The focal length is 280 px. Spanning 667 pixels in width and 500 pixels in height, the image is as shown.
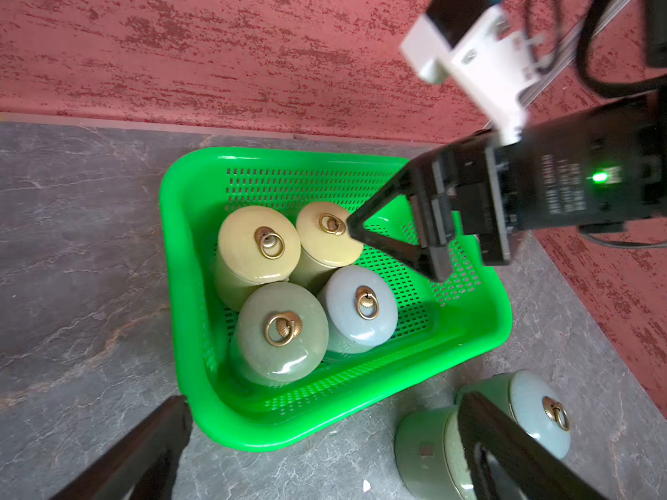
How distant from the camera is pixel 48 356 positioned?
0.236 meters

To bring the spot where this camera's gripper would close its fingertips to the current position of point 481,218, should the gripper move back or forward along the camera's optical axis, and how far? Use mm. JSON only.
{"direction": "forward", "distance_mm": 60}

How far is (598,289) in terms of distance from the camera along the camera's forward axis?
0.637 meters

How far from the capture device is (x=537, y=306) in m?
0.545

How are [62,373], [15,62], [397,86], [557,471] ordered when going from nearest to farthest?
[557,471], [62,373], [15,62], [397,86]

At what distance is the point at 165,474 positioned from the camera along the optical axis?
0.081 m

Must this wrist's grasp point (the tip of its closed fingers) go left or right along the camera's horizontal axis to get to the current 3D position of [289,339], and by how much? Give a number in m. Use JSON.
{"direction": "left", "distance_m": 0.033}

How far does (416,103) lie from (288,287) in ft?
1.734

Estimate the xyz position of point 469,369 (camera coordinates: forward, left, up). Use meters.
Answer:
(0.409, -0.194, -0.160)

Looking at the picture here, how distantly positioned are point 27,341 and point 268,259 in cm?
21.7

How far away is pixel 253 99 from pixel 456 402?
51.7 centimetres

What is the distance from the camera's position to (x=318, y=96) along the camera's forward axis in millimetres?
501

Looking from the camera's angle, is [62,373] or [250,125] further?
[250,125]

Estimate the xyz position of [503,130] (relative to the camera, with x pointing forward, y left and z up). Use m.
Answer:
(0.158, -0.094, 0.062)

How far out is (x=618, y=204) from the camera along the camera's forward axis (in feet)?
0.454

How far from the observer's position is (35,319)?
0.244 m

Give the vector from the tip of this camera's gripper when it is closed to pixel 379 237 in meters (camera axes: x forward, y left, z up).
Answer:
(0.107, -0.035, 0.058)

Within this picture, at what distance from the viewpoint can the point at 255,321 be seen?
0.750ft

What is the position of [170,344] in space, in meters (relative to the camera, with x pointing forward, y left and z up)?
(0.276, 0.163, -0.088)

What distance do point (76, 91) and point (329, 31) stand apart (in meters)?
0.353

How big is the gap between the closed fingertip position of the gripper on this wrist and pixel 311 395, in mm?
167

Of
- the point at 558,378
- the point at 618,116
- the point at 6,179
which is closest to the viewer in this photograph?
the point at 618,116

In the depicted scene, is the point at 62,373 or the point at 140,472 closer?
the point at 140,472

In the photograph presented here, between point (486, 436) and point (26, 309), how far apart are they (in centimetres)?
36.0

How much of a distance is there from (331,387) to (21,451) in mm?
240

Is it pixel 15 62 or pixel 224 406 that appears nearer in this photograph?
pixel 224 406

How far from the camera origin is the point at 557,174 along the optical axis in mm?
148
